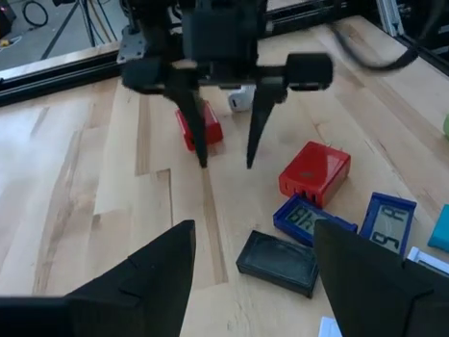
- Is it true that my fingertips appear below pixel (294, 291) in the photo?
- No.
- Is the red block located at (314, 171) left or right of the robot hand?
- Right, no doubt.
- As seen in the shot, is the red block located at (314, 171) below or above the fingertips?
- The red block located at (314, 171) appears above the fingertips in the shot.
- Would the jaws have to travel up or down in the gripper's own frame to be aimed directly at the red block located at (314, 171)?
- It's down in the gripper's frame.
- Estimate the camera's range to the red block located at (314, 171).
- Approximately 28.4cm.
